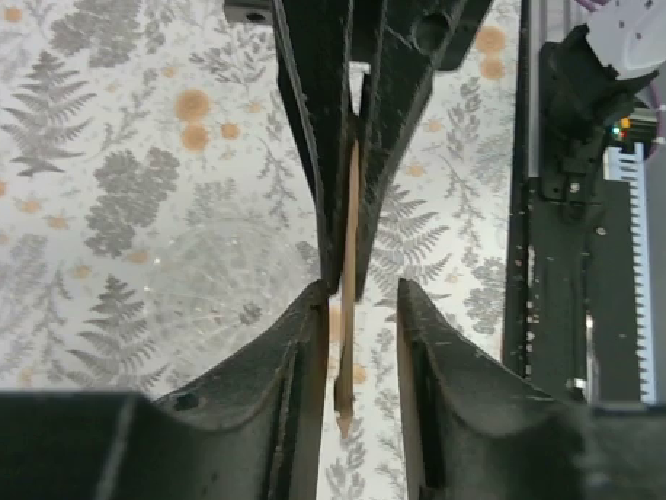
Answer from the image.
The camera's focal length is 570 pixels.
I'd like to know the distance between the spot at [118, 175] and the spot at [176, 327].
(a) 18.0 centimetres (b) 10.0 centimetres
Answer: a
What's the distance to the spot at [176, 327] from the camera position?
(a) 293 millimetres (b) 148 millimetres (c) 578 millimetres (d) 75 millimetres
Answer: c
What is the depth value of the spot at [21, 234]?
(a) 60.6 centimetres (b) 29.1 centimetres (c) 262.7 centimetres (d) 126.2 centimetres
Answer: a
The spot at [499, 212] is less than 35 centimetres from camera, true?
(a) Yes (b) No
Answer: b
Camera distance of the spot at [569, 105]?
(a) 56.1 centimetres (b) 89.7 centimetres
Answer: a
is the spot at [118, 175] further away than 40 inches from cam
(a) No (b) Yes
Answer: a
